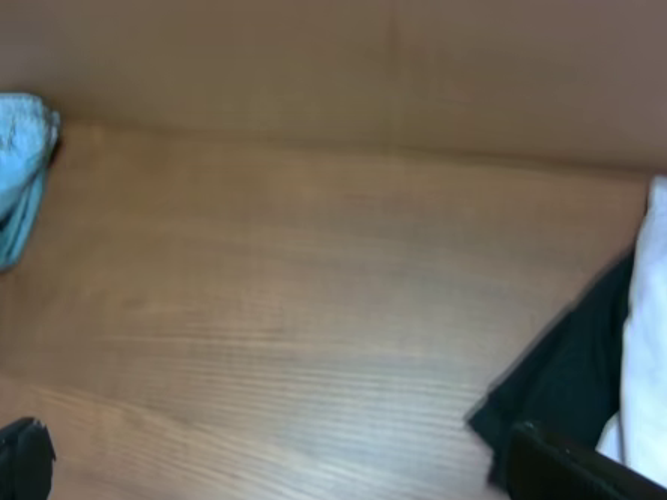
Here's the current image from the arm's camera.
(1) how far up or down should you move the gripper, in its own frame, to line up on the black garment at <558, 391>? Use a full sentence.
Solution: For the arm to point straight at the black garment at <558, 391>, its up/down shift in the gripper frame is 21.8 centimetres down.
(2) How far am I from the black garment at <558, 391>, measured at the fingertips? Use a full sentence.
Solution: Measured at the fingertips, my distance to the black garment at <558, 391> is 44.5 centimetres.
